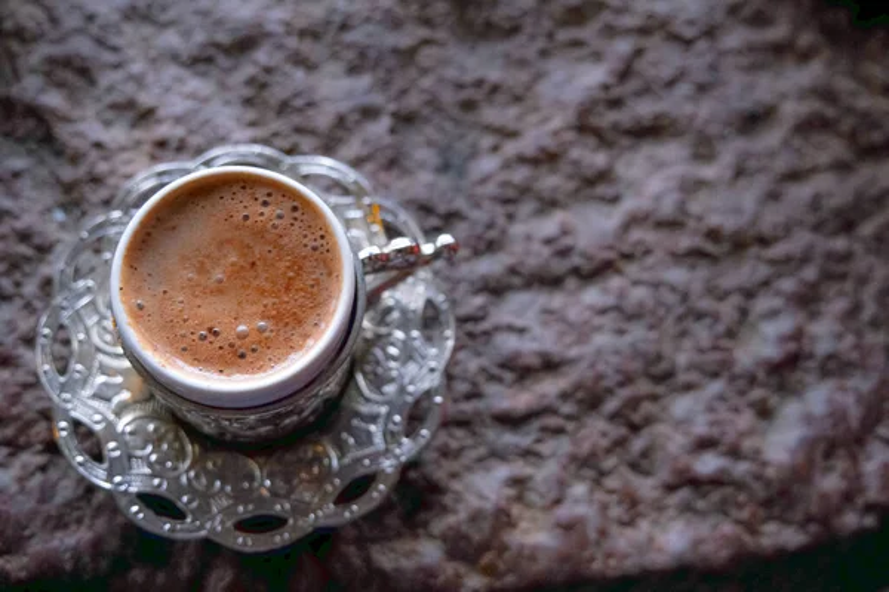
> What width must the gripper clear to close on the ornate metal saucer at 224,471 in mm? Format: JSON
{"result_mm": 114}
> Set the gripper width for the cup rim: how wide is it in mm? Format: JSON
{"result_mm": 61}
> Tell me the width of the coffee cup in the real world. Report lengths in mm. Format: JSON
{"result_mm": 65}
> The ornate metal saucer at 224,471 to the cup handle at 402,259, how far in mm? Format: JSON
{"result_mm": 79}
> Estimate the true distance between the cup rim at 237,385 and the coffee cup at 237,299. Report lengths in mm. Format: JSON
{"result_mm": 25}
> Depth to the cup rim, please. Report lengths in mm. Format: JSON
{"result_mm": 385}
